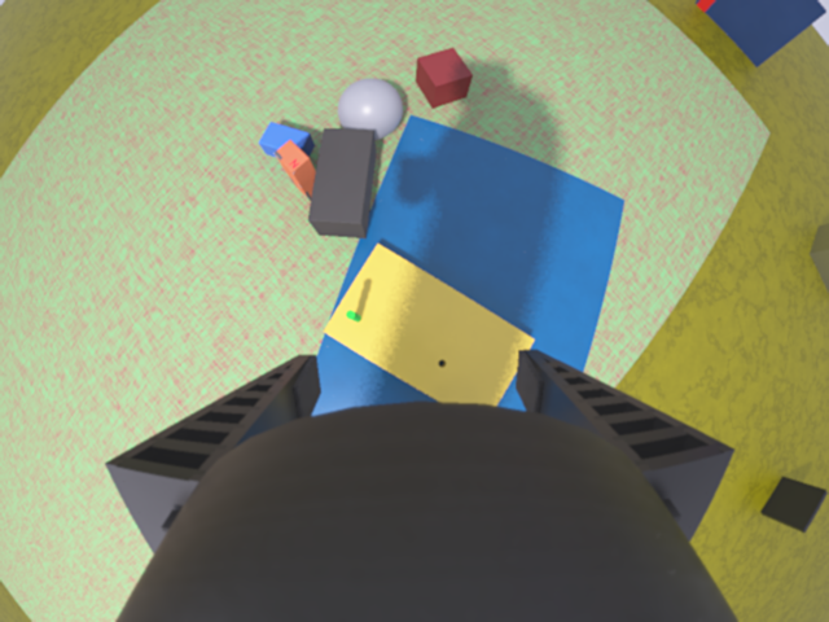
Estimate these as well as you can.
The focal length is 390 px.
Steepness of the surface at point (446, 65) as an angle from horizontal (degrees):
0
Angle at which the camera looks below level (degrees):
85
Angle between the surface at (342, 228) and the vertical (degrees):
1
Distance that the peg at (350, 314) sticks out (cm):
6
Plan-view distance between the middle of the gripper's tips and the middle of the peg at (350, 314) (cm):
5
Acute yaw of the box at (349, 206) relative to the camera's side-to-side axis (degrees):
85
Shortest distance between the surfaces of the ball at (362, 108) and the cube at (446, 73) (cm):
4
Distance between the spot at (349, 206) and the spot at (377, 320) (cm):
11
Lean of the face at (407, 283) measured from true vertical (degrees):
90
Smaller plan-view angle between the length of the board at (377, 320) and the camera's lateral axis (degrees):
31
